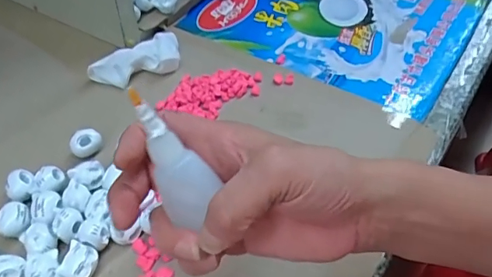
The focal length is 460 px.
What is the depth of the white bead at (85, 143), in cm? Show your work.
Edge pixels: (69, 143), (102, 143)
Real span ≈ 2.8 cm
Span in the image = 102 - 69 = 33 px
Depth = focal length * real span / span in the image = 460 * 2.8 / 33 = 39.0 cm
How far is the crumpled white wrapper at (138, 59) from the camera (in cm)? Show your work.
Edge pixels: (91, 79), (178, 42)
Real span ≈ 9.5 cm
Span in the image = sqrt((178 - 91)^2 + (79 - 42)^2) = 95 px
Depth = focal length * real span / span in the image = 460 * 9.5 / 95 = 46.0 cm
